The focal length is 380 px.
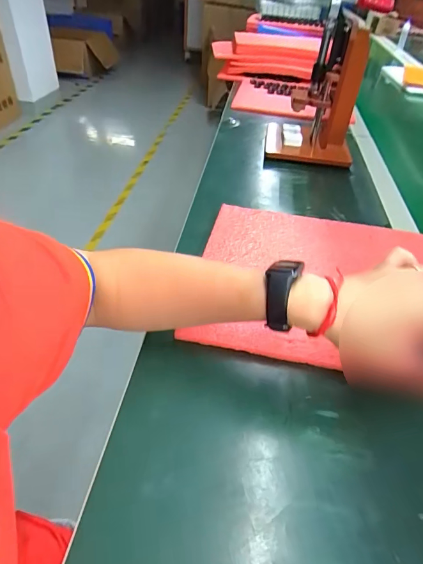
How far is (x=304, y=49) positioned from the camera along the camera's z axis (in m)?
1.16

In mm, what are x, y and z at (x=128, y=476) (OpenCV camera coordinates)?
(-61, 142, 273)

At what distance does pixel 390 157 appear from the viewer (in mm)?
1110

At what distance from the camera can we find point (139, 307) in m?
0.33

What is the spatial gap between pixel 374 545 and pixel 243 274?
0.684 ft

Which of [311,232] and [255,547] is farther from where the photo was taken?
[311,232]

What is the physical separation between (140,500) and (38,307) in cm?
15.2

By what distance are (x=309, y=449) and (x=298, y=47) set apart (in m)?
1.23

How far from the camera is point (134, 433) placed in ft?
0.98

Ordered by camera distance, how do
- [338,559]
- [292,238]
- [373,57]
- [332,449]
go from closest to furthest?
[338,559], [332,449], [292,238], [373,57]

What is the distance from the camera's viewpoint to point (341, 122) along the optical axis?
2.337 ft

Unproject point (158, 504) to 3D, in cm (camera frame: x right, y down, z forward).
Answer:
(-3.7, 15.6, 26.1)

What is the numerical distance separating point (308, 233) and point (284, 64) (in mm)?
890

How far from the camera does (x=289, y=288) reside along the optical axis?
0.28 m

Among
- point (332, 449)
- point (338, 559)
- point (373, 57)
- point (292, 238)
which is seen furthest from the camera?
point (373, 57)

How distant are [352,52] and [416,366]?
564 millimetres

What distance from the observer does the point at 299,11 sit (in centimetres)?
226.2

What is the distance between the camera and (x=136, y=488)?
268 mm

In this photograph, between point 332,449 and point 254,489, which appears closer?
point 254,489

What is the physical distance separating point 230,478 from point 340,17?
70.4cm

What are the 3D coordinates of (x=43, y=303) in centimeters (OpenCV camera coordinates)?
(-10.6, 1.4, 24.0)

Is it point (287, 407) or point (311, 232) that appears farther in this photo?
point (311, 232)

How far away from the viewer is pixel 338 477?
0.28 metres
